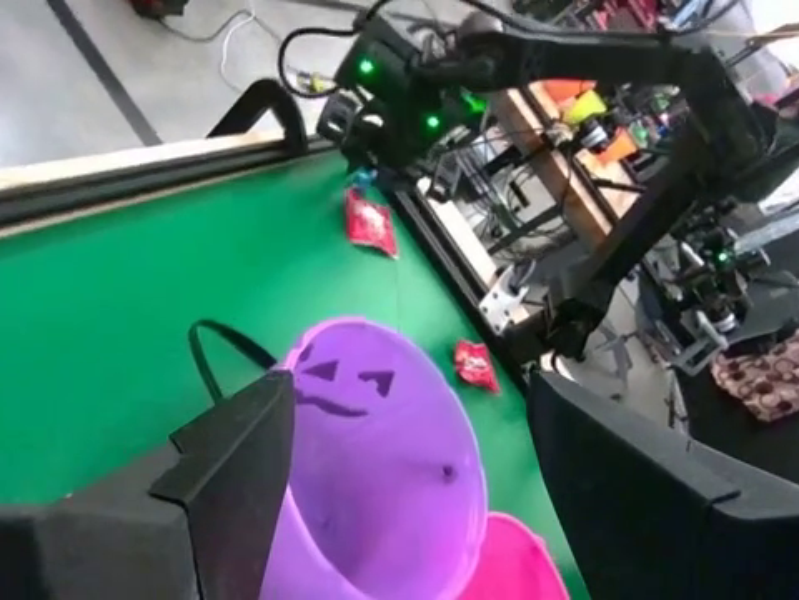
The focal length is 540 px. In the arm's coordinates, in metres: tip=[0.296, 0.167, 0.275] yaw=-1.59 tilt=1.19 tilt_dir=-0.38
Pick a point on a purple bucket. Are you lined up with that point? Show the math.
Purple bucket: pixel (378, 535)
Spot straight below the gripper: below the picture
Error right in the picture ≈ 0.206 m
Error up in the picture ≈ 0.071 m
Picture right, in the arm's axes = (cos(yaw), sin(yaw)) = (cos(-1.59), sin(-1.59)) = (-0.019, -1.000)
Picture up, in the arm's axes = (-sin(yaw), cos(yaw)) = (1.000, -0.019)
Move = error right × picture right + error up × picture up = 0.206 × (-0.019, -1.000) + 0.071 × (1.000, -0.019) = (0.067, -0.207) m
Goal = tip + move = (0.296, 0.167) + (0.067, -0.207) = (0.363, -0.040) m
Length of the move = √(0.067² + (-0.207)²) = 0.218 m
Lined up (within 0.02 m)? 0.218 ≥ 0.02, so no
